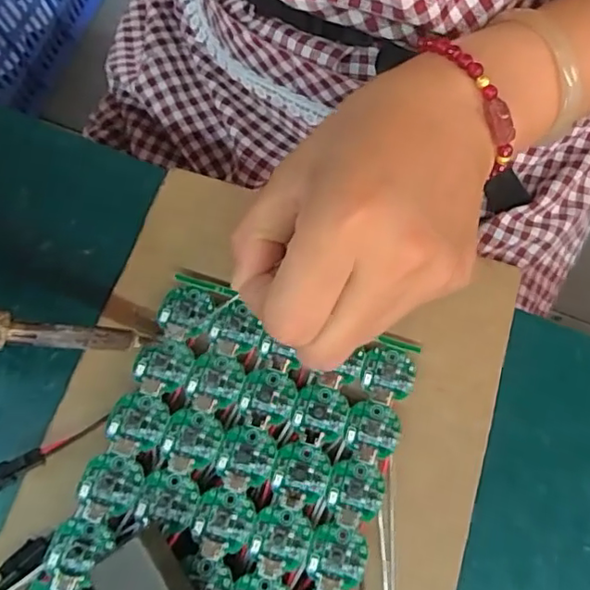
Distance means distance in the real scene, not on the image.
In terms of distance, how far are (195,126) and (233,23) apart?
0.096 meters

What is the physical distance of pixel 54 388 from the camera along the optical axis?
0.862 feet

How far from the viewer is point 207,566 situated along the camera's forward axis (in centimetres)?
22.8

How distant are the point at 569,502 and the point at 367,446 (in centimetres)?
8.5

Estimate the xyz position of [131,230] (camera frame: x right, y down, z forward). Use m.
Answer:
(-0.072, -0.031, 0.273)

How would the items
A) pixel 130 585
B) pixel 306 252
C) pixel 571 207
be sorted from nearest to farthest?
1. pixel 306 252
2. pixel 130 585
3. pixel 571 207

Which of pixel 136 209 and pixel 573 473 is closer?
pixel 573 473

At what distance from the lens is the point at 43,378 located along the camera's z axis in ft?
0.866

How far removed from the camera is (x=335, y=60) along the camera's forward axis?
0.301 m

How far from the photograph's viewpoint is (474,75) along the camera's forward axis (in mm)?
201

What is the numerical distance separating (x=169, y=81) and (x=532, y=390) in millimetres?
315

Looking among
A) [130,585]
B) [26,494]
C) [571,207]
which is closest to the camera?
[130,585]

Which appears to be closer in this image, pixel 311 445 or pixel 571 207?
pixel 311 445

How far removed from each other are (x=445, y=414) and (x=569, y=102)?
0.140 m

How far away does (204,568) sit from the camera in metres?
0.228

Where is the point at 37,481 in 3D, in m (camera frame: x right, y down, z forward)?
(-0.096, 0.069, 0.253)

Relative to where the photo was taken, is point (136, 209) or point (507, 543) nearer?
point (507, 543)

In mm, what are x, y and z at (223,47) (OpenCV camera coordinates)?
(-44, -153, 346)

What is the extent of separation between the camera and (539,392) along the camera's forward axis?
0.790ft

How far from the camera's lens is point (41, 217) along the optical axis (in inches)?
11.06

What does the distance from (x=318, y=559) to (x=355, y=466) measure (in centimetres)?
3.3

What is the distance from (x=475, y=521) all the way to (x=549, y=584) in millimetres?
35

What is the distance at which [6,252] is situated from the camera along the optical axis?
0.909ft
